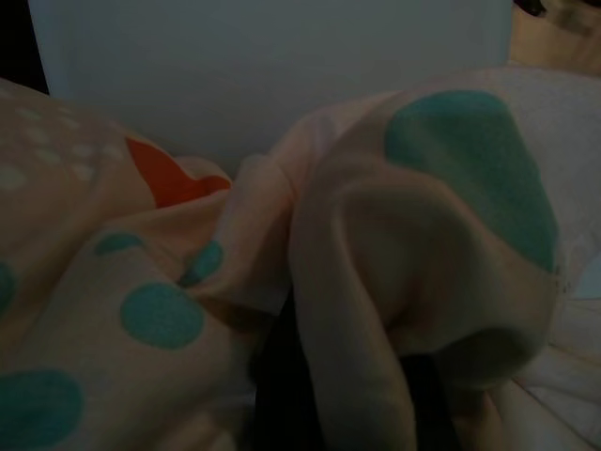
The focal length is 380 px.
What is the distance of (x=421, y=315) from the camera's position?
62 mm

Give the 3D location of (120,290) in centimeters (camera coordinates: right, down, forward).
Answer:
(-3.3, 1.3, 6.9)

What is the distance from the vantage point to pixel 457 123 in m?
0.063

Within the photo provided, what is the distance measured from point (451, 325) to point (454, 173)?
0.024 m

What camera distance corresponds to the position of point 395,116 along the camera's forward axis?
0.209ft

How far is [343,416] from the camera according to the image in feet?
0.192

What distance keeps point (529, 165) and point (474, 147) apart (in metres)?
0.011

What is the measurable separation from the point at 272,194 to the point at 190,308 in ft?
0.100

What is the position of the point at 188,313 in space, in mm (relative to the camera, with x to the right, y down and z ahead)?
(-20, 17, 69)

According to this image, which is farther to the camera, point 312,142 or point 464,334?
point 312,142

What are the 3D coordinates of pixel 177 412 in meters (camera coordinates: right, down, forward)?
(-0.021, 0.033, 0.065)

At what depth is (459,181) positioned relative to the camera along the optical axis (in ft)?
0.199

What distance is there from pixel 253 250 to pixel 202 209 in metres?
0.032

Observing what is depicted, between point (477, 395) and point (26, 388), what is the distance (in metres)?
0.086

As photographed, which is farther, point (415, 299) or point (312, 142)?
point (312, 142)

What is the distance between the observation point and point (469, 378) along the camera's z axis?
6.9cm

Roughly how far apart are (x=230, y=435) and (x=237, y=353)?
1.6cm

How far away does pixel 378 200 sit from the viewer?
58 mm

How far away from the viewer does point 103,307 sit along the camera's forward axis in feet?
0.218

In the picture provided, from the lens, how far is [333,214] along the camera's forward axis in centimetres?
6.0
